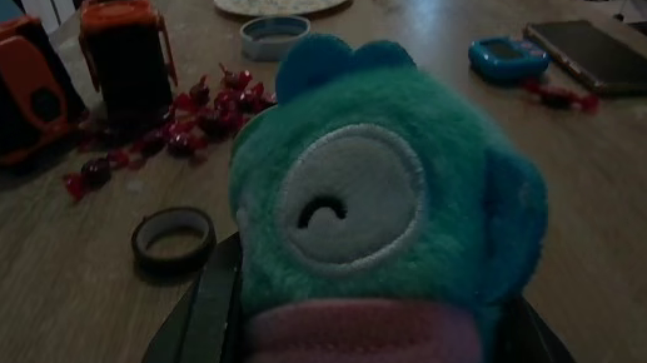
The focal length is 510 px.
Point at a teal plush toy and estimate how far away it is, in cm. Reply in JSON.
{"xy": [389, 212], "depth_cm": 7.5}
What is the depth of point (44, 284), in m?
0.270
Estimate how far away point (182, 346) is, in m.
0.073
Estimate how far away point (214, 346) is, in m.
0.072
